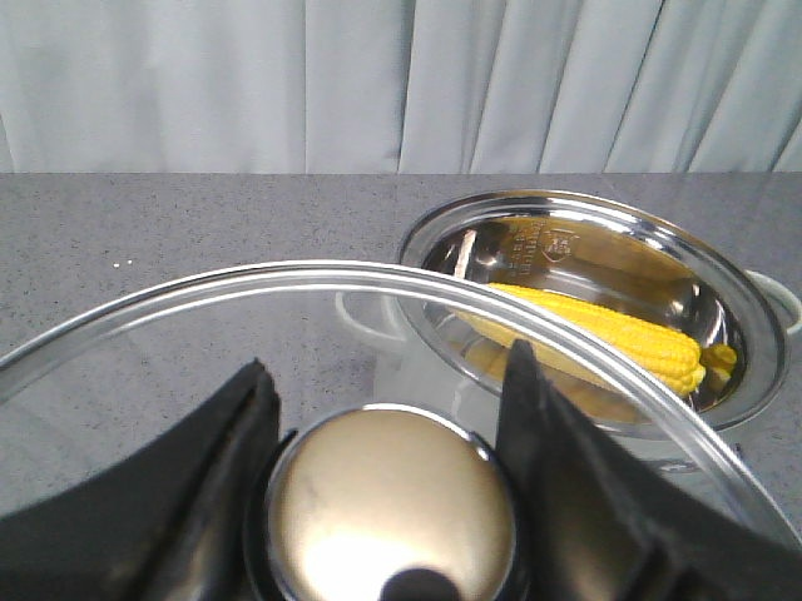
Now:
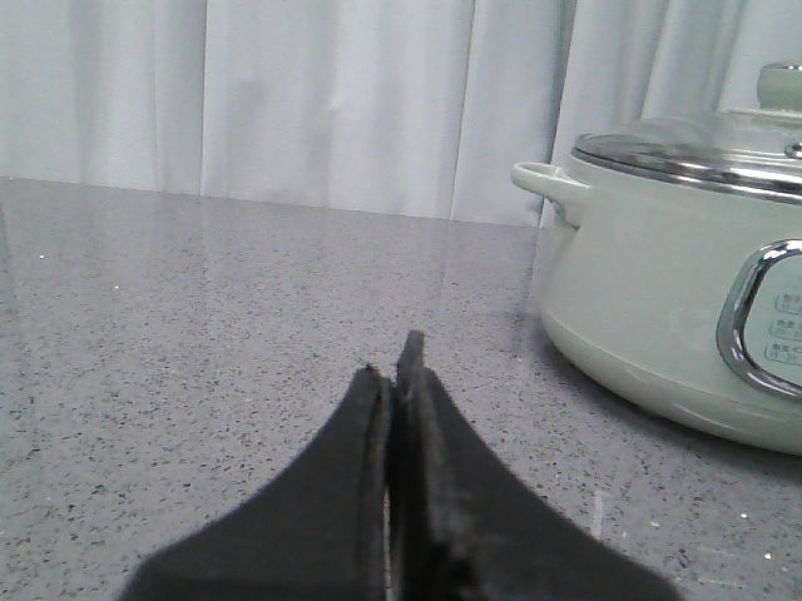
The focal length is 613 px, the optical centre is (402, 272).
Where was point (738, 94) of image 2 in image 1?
[591, 29]
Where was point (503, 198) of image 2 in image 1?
[358, 148]
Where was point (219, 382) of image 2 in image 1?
hidden
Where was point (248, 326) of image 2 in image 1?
[89, 450]
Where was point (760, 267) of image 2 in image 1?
hidden
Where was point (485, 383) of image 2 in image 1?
hidden
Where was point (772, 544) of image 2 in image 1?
out of view
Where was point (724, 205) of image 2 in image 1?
hidden
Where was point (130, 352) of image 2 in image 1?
out of view
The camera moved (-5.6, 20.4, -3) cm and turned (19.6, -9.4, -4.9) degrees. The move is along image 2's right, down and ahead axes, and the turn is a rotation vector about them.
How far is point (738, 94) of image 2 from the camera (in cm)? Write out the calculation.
Same point in image 1: (591, 29)
Lens distortion: small
Corrected for the turn = (591, 29) rotated by (-19.6, 9.4, 4.9) degrees = (703, 263)
Disparity in y = 263 - 94 = 169 px
Pixels from centre = 263 - 272 = -9 px
Depth = (focal length × move down - pixels from centre × move ahead) / disparity = (613 × 20.4 - (-9) × (-3)) / 169 = (12505.2 - 27) / 169 = 12478.2 / 169 = 73.8 cm
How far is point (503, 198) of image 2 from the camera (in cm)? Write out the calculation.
Same point in image 1: (358, 148)
Lens distortion: small
Corrected for the turn = (358, 148) rotated by (-19.6, 9.4, 4.9) degrees = (461, 361)
Disparity in y = 361 - 198 = 163 px
Pixels from centre = 361 - 272 = 89 px
Depth = (focal length × move down - pixels from centre × move ahead) / disparity = (613 × 20.4 - 89 × (-3)) / 163 = (12505.2 - (-267)) / 163 = 12772.2 / 163 = 78.4 cm
